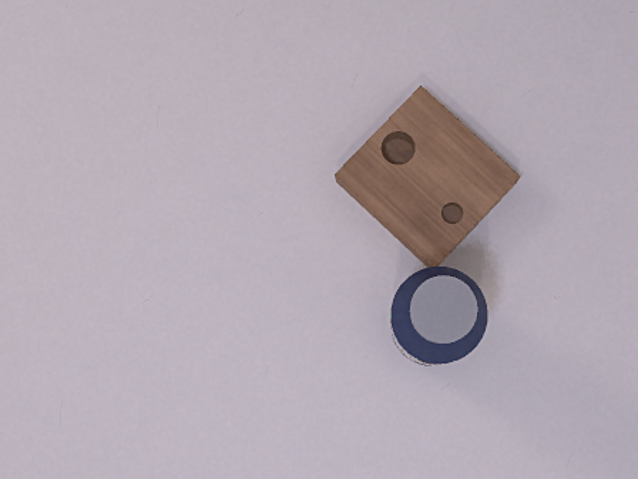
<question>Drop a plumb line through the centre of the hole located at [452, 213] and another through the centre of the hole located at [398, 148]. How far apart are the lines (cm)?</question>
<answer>4.8</answer>
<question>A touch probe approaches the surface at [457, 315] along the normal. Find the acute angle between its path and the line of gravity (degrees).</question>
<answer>0</answer>
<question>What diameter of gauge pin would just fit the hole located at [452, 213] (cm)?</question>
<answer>1.2</answer>
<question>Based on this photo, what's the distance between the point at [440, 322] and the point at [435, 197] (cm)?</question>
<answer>13.4</answer>
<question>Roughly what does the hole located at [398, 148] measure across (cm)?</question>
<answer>2.0</answer>
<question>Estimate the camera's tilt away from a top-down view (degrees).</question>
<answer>9</answer>
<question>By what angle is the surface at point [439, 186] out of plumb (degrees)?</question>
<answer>90</answer>
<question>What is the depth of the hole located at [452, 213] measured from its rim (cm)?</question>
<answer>1.0</answer>
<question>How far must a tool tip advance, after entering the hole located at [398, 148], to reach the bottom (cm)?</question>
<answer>1.9</answer>
